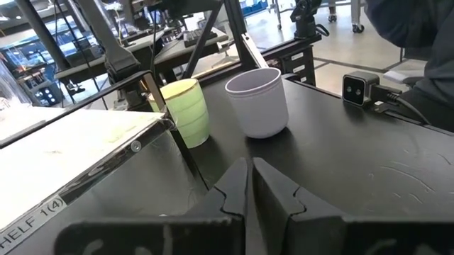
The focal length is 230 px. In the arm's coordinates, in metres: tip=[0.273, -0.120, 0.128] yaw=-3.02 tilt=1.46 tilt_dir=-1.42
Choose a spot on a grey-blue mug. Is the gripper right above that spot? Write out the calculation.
Grey-blue mug: at (259, 103)
Where the gripper would land: below the picture
Gap right in the picture ≈ 0.019 m
Gap up in the picture ≈ 0.218 m
Picture right, in the arm's axes = (cos(yaw), sin(yaw)) = (cos(-3.02), sin(-3.02)) = (-0.993, -0.121)
Picture up, in the arm's axes = (-sin(yaw), cos(yaw)) = (0.121, -0.993)
Move = gap right × picture right + gap up × picture up = 0.019 × (-0.993, -0.121) + 0.218 × (0.121, -0.993) = (0.008, -0.219) m
Target = tip + move = (0.273, -0.120) + (0.008, -0.219) = (0.281, -0.339) m
Length of the move = √(0.008² + (-0.219)²) = 0.219 m
Lined up (within 0.02 m)? 0.219 ≥ 0.02, so no
